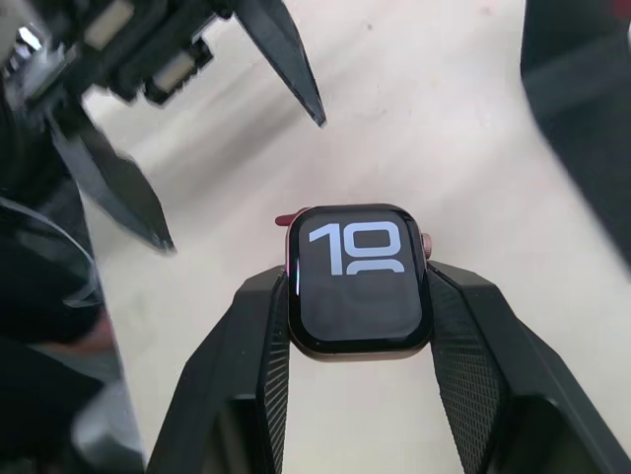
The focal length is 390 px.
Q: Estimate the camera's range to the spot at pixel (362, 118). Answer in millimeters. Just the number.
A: 260
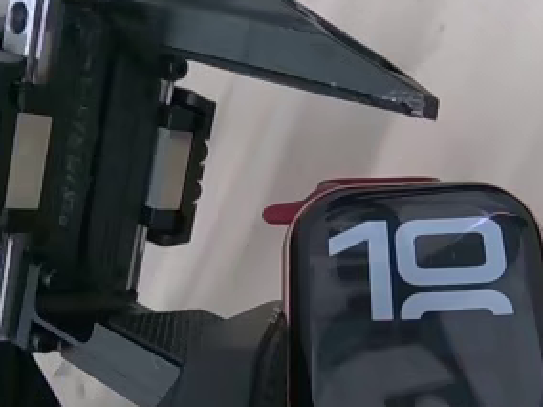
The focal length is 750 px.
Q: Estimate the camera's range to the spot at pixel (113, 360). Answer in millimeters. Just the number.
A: 156
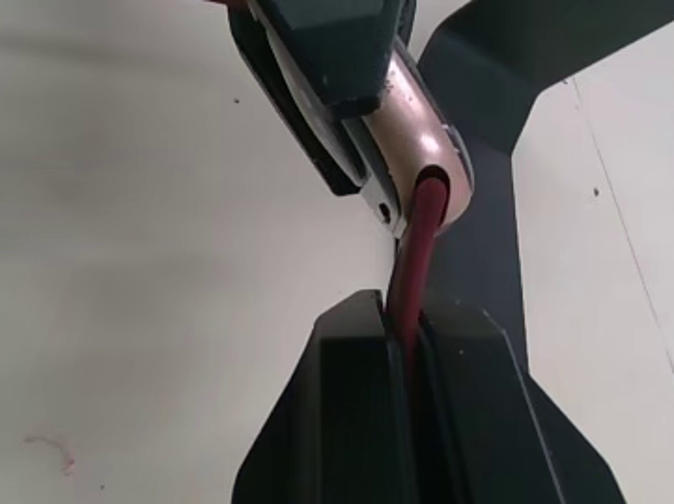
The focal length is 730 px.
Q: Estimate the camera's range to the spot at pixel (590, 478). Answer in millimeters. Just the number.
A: 66
